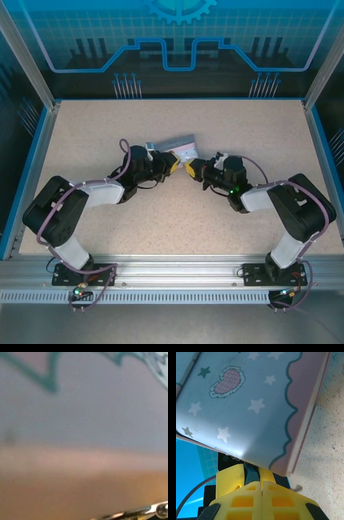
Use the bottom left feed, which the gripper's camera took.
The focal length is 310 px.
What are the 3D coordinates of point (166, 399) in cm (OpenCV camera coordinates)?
(1.9, -0.9, 7.1)

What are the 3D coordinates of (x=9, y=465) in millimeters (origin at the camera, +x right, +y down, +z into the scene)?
(-9, 4, 40)

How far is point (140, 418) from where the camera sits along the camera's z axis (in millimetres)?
59

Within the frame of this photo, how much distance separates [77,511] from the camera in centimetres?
6.1

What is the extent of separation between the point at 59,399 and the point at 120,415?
1.3cm

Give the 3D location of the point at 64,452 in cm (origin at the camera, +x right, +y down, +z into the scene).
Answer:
(-0.3, 0.2, 4.4)

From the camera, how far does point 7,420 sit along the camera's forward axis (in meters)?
0.04

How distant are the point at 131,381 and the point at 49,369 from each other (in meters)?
0.02

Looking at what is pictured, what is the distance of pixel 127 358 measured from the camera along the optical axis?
0.07m

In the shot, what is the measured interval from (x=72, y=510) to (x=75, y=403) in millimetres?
22

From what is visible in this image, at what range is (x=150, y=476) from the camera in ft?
0.20

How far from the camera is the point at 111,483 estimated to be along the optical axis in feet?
0.18

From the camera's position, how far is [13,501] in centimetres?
4.7

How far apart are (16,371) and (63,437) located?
1.1 cm

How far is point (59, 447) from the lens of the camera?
0.141 feet

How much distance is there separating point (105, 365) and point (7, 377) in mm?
23

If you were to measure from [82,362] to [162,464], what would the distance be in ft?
0.08

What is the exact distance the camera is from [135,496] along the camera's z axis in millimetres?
67
